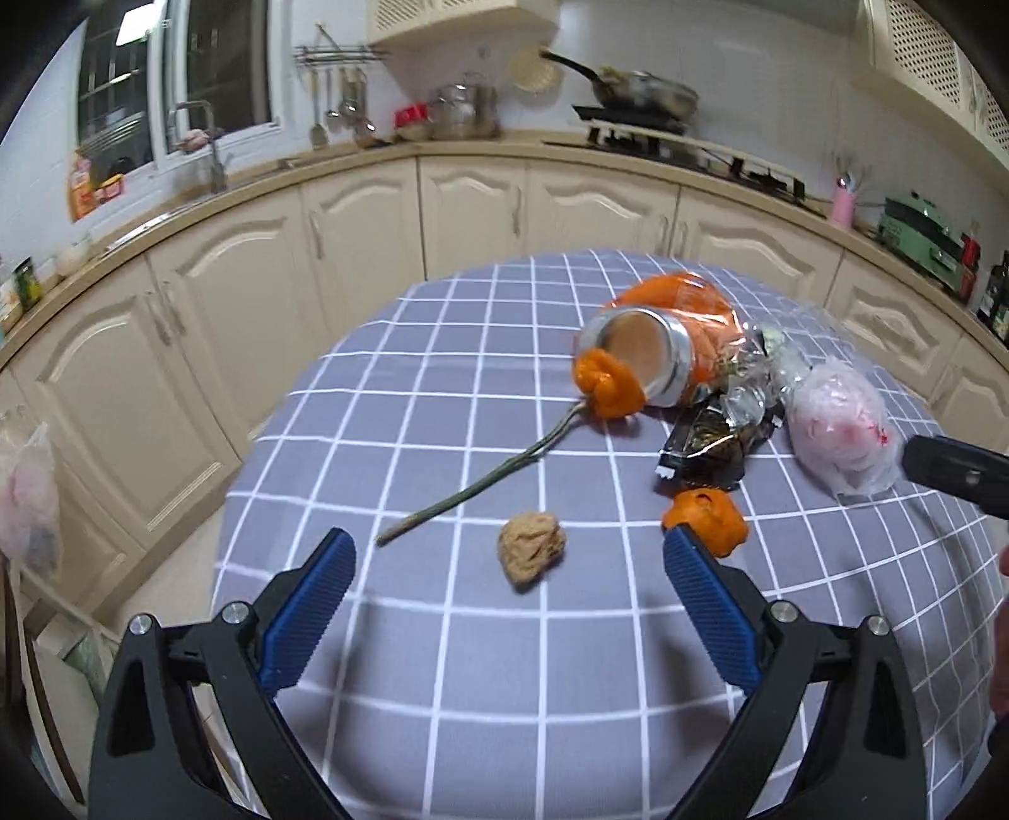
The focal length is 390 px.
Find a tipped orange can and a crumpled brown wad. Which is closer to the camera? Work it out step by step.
Tipped orange can: pixel (656, 341), depth ~ 18.5 cm
Crumpled brown wad: pixel (531, 547), depth ~ 13.2 cm
Comparison: 13.2 < 18.5
Closer to the camera: crumpled brown wad
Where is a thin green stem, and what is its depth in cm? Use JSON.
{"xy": [480, 483], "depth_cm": 16.6}
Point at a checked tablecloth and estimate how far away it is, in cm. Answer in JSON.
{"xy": [480, 682], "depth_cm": 10.7}
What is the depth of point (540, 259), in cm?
36.6
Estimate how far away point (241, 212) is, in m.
0.665
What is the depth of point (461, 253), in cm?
116.0
